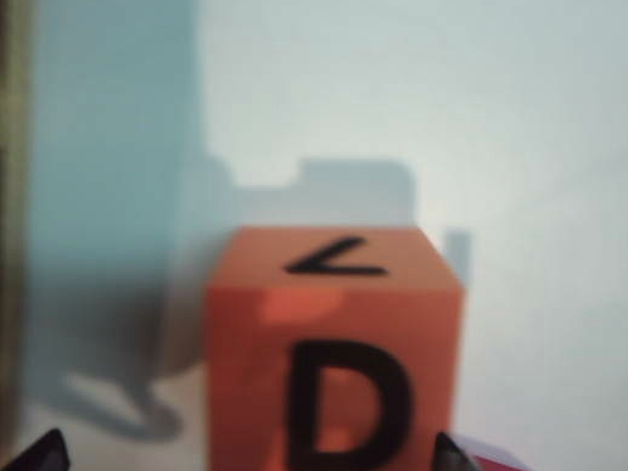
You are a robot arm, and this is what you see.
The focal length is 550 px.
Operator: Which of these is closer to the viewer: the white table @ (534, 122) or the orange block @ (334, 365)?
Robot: the orange block
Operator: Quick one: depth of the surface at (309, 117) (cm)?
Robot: 14.8 centimeters
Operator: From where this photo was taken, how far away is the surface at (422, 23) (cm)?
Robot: 14.2 centimeters
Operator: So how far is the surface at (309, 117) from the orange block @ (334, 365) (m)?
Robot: 0.069 meters
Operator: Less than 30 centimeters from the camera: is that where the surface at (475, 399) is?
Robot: yes
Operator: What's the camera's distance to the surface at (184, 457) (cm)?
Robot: 17.4 centimeters
